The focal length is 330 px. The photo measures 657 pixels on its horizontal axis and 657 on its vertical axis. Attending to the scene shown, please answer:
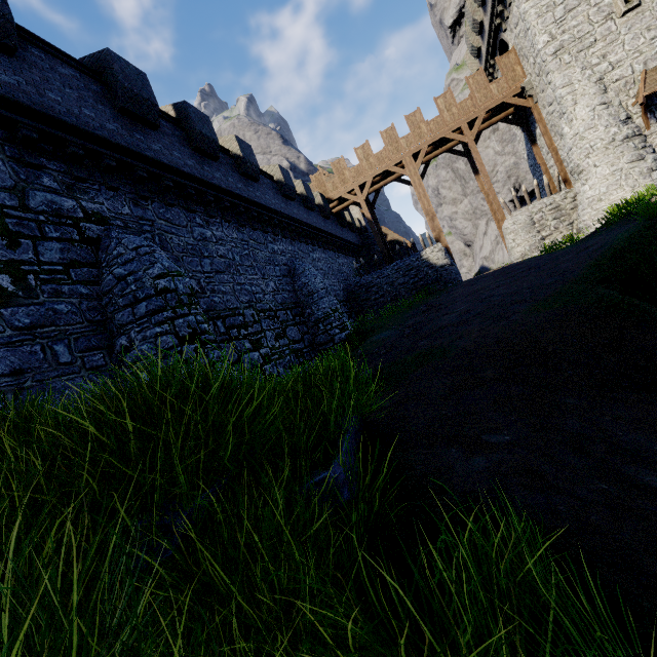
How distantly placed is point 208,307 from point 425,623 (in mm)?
10532

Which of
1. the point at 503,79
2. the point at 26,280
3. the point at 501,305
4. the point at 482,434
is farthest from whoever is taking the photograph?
the point at 503,79

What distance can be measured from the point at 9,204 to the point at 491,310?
12.1 metres

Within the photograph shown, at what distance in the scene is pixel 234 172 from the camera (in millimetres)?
15047

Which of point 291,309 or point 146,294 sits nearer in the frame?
point 146,294

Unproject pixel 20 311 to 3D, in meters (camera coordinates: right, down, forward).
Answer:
(-5.98, -0.33, 6.37)

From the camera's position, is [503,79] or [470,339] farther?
[503,79]

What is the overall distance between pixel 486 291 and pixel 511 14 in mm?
17875

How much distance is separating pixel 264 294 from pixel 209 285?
3265 millimetres

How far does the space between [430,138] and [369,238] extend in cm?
1214

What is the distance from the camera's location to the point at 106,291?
784 centimetres

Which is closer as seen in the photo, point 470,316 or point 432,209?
point 470,316

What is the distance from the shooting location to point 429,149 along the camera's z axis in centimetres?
2380

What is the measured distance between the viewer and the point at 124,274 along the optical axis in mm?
7898

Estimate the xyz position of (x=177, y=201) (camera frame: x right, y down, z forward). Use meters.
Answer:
(-5.35, -4.48, 11.60)

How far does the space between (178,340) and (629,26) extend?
24.8m

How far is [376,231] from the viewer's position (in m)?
24.6

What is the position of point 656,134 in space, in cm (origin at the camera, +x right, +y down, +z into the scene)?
(1598, -943, 1600)

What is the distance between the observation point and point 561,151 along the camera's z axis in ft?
64.4

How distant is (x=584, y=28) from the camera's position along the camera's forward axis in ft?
54.1

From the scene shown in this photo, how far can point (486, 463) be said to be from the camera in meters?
3.76

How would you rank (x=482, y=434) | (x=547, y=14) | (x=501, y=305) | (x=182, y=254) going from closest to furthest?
(x=482, y=434)
(x=501, y=305)
(x=182, y=254)
(x=547, y=14)

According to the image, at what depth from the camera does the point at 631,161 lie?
629 inches
